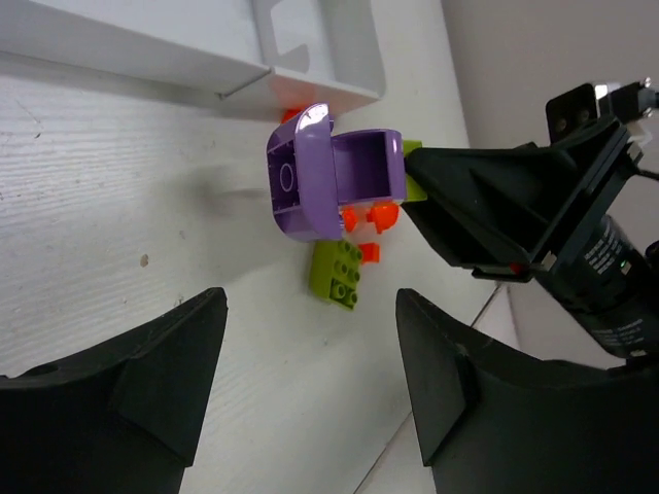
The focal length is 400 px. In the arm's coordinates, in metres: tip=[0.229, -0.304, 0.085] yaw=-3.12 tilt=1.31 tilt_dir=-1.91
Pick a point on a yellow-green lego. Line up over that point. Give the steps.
Yellow-green lego: pixel (335, 275)
Spot straight below the gripper: (185, 310)
Gap right in the picture ~ 0.100 m
Gap up in the picture ~ 0.030 m
Picture right, in the arm's axes = (cos(yaw), sin(yaw)) = (cos(-3.12), sin(-3.12)) = (-1.000, -0.022)
Picture up, in the arm's axes = (-sin(yaw), cos(yaw)) = (0.022, -1.000)
Move = gap right * picture right + gap up * picture up = 0.100 * (-1.000, -0.022) + 0.030 * (0.022, -1.000) = (-0.099, -0.032) m
Goal = tip + move = (0.229, -0.304) + (-0.099, -0.032) = (0.130, -0.336) m
Length of the move = sqrt((-0.099)**2 + (-0.032)**2) = 0.104 m
Lined up to begin with (within 0.02 m)? 0.104 >= 0.02, so no
